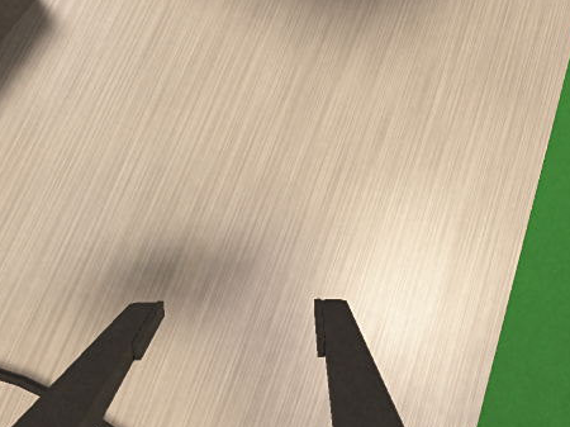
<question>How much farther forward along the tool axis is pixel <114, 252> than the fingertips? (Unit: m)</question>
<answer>Pixel <114, 252> is 0.069 meters ahead.</answer>
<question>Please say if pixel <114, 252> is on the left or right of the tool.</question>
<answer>Should be left.</answer>
